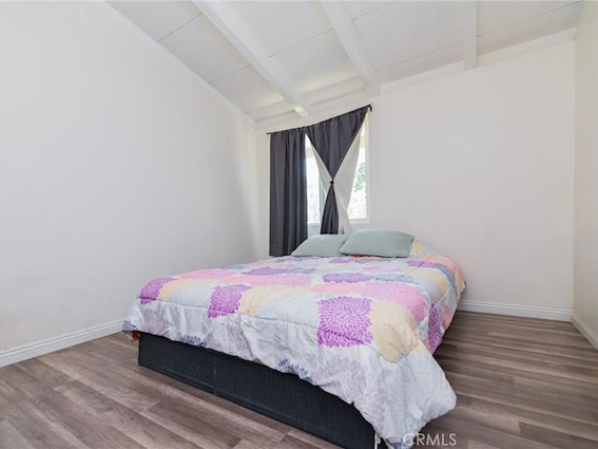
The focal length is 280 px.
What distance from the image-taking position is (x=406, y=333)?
3.38 ft

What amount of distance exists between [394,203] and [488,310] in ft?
4.38

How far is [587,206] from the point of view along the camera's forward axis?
2.13 metres

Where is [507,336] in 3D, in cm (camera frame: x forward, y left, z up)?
(214, -154, -82)

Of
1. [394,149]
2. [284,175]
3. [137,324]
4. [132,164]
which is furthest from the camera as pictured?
[284,175]

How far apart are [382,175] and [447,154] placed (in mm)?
664

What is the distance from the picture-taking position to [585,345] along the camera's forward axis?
194 cm

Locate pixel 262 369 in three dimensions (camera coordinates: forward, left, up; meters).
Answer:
(1.30, 0.17, -0.66)

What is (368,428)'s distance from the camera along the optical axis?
1.03 m

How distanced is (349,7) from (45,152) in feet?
8.85

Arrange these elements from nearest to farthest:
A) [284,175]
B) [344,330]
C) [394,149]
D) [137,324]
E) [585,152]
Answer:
1. [344,330]
2. [137,324]
3. [585,152]
4. [394,149]
5. [284,175]

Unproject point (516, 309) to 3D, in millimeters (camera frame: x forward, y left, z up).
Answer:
(2619, -1955, -760)

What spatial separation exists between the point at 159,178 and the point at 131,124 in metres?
0.55

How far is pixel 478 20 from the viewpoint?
249 cm

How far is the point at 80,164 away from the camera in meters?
2.28

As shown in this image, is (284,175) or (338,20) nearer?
(338,20)

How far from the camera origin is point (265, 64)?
301 centimetres

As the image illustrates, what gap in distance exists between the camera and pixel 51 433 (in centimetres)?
119

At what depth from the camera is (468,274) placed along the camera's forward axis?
2.80m

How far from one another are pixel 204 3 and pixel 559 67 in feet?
9.99

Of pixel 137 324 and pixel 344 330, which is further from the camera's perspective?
pixel 137 324

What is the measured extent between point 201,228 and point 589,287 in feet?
11.5

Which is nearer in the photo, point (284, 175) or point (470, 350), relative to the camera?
point (470, 350)
